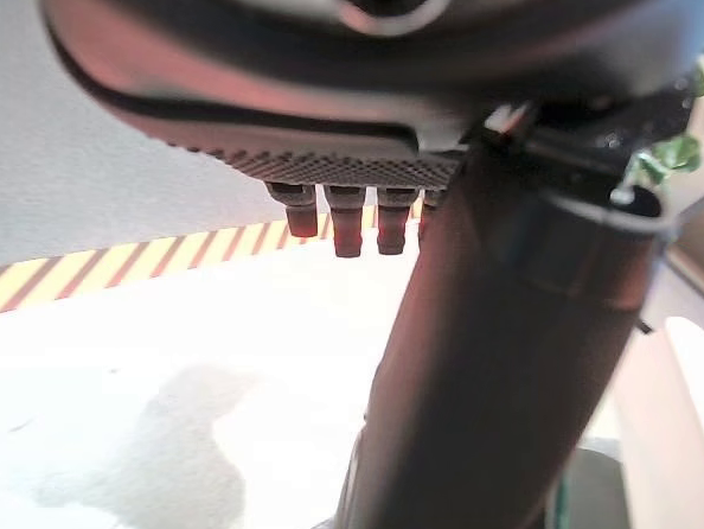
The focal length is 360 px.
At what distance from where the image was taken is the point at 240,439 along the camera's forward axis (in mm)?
492

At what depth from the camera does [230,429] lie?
0.495 meters

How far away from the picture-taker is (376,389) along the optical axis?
0.077 meters

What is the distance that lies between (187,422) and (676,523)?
497mm

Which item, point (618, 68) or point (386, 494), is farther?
point (386, 494)

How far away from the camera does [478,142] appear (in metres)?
0.063

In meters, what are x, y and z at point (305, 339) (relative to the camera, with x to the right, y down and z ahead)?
(-0.085, 0.139, 0.663)

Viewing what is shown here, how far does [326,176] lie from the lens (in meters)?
0.092

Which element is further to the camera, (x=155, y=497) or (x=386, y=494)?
(x=155, y=497)

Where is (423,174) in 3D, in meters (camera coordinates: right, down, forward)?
(0.016, -0.020, 0.082)

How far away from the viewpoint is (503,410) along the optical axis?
0.202 ft

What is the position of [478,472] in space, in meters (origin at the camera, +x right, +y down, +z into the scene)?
(0.023, 0.039, 0.065)

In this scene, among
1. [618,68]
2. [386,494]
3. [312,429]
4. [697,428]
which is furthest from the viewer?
[312,429]

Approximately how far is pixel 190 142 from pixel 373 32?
4.3 centimetres

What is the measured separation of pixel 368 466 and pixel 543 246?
5.7 centimetres

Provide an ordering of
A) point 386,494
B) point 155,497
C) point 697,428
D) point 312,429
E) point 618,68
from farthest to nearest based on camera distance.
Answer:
point 312,429 → point 155,497 → point 697,428 → point 386,494 → point 618,68

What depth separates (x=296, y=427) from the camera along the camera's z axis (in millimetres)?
540

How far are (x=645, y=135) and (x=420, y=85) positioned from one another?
3.6 cm

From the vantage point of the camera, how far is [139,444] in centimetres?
44.2

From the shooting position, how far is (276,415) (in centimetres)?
53.9

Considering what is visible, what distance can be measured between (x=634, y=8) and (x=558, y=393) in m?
0.055

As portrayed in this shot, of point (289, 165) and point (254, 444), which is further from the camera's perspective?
point (254, 444)

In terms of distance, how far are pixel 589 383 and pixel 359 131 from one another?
5.8 centimetres
